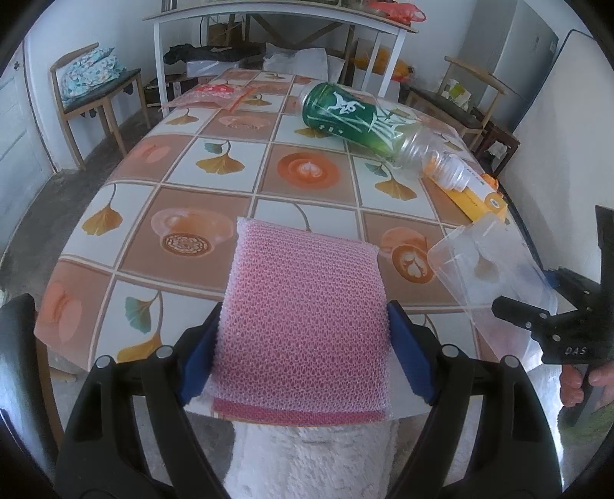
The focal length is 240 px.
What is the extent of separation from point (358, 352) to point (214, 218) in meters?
0.15

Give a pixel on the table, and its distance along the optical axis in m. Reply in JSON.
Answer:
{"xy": [215, 207], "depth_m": 0.192}

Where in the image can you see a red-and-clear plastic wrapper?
(209,94)

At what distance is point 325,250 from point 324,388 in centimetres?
6.9

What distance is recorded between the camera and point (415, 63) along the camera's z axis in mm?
1549

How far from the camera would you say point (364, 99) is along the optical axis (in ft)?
1.46

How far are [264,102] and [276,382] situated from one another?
0.41 m

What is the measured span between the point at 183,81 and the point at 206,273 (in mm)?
1753

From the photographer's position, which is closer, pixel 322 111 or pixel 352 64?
pixel 322 111

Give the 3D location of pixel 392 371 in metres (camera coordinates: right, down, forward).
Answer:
(0.055, 0.084, 0.133)

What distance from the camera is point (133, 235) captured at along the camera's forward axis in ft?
0.52

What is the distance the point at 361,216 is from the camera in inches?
8.48

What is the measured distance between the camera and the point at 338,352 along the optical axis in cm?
9.4

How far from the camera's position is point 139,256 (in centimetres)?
14.9

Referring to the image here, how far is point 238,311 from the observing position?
96 millimetres

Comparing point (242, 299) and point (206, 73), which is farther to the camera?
point (206, 73)

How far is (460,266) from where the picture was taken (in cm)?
19.9

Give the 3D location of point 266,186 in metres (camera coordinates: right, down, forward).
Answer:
(-0.040, -0.055, 0.218)
